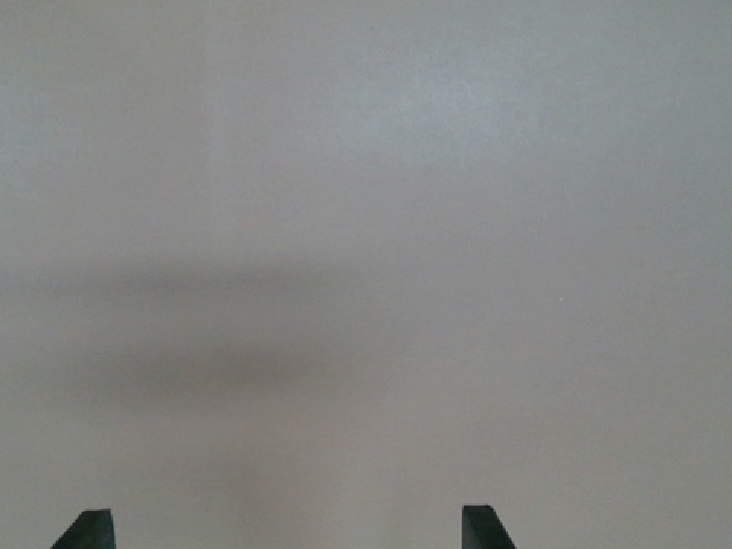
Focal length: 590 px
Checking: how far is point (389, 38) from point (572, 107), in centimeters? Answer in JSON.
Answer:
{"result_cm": 19.4}
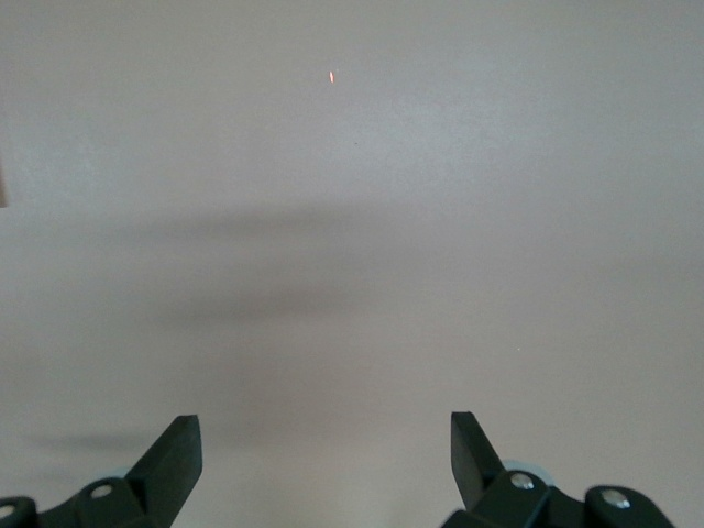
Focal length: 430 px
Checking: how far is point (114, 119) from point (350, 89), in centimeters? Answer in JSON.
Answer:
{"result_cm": 28.1}
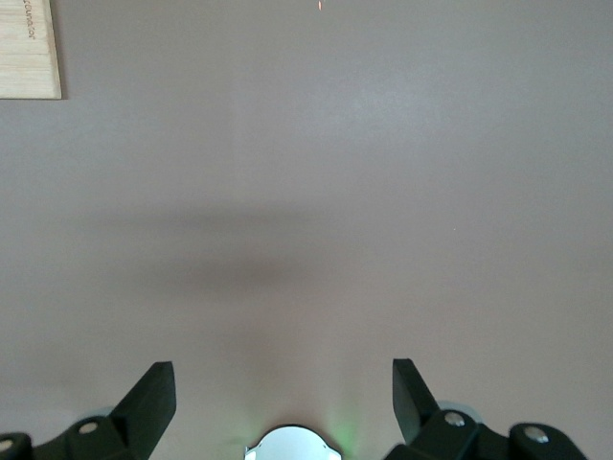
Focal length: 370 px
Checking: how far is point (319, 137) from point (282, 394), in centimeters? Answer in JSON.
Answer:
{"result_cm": 47.3}
